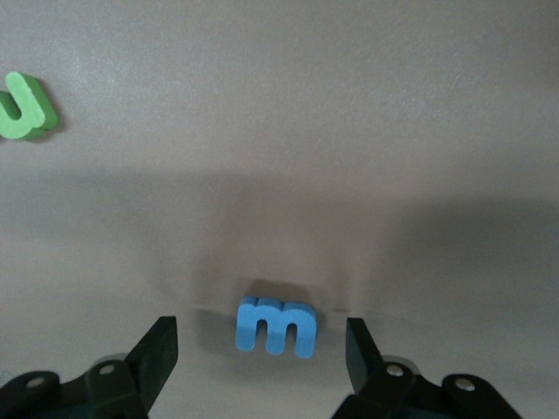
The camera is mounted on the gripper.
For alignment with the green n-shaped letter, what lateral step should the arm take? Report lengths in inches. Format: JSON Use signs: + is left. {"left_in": 3.8}
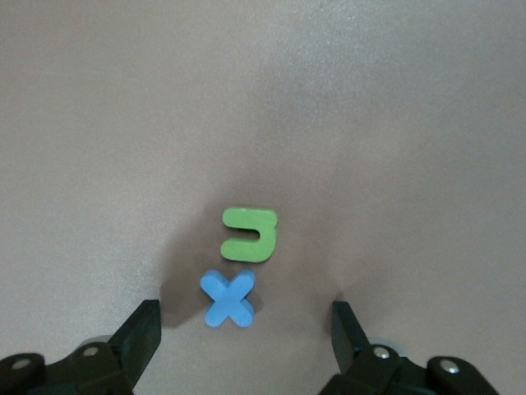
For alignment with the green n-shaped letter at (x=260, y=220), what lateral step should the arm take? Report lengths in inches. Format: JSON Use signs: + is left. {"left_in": -0.3}
